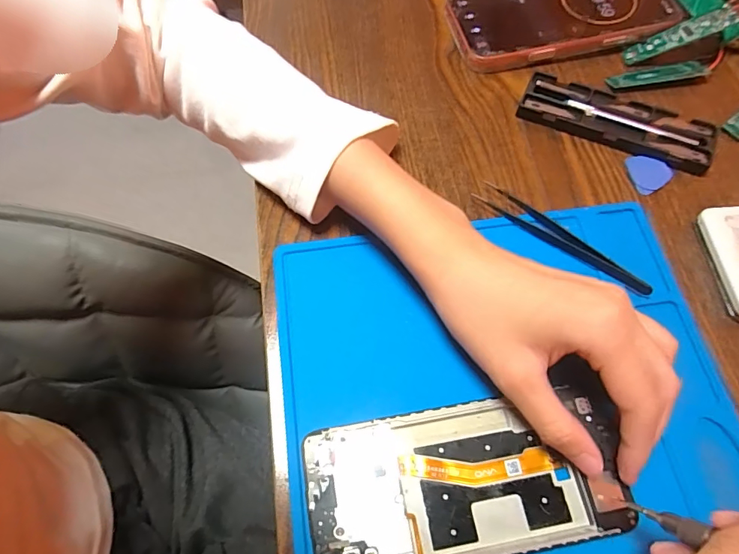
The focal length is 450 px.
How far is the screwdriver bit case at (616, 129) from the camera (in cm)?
30.9
